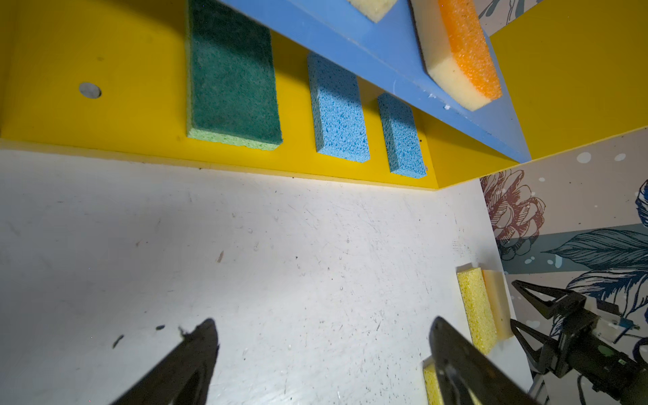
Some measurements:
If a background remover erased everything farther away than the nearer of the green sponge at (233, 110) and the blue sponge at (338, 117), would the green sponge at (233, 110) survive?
Yes.
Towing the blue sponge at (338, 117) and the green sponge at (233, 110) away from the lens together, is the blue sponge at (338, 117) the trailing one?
No.
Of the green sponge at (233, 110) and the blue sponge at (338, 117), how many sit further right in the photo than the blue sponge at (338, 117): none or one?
None.
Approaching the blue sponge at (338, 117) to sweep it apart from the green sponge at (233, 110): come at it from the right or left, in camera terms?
Left.
